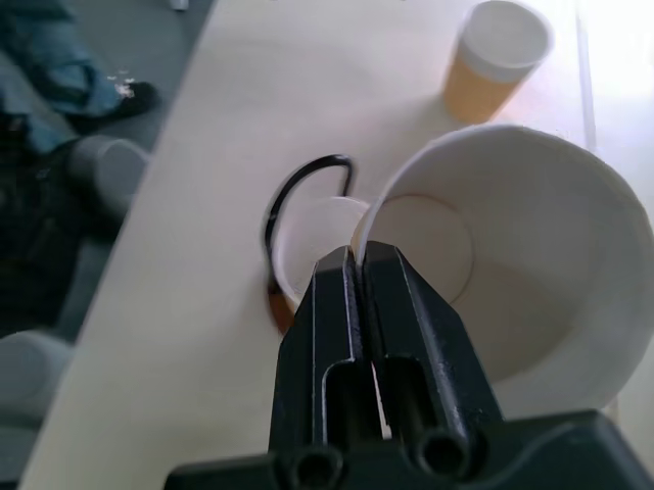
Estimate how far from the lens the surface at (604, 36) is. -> approx. 19.6 inches
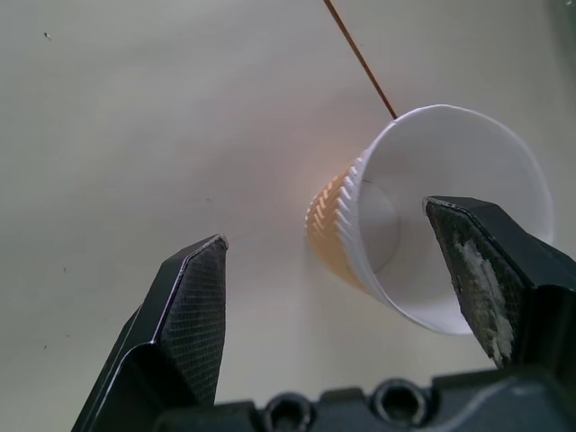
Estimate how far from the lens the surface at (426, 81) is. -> approx. 8.3 inches
